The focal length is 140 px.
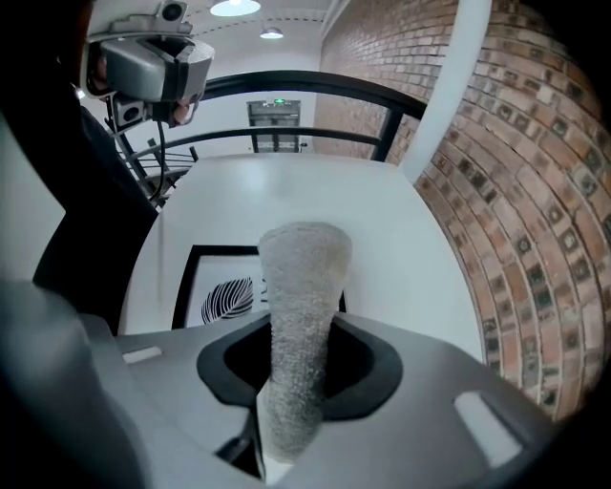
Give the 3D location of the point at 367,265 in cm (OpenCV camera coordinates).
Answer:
(8.7, 3.4, 19.4)

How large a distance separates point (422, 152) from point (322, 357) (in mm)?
619

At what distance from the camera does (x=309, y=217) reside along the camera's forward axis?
0.754 ft

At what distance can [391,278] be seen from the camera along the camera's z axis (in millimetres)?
186

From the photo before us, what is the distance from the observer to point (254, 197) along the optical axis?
0.243 metres

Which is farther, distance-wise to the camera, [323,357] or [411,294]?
[411,294]

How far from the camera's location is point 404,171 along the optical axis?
46.0 centimetres

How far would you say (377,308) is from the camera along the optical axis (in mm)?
164

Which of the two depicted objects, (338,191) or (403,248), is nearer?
(403,248)

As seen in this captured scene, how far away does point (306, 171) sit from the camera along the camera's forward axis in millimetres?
301

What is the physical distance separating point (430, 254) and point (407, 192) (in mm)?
171

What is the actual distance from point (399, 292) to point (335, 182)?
236 millimetres

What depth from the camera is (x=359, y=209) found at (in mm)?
252

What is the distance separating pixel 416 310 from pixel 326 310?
0.170m

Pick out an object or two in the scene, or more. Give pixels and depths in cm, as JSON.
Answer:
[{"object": "cloth", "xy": [297, 306], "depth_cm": 8.4}]

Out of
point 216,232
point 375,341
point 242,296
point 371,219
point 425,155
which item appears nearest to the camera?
point 375,341

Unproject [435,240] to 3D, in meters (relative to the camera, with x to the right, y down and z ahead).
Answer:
(0.259, -0.003, 0.230)

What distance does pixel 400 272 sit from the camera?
192mm
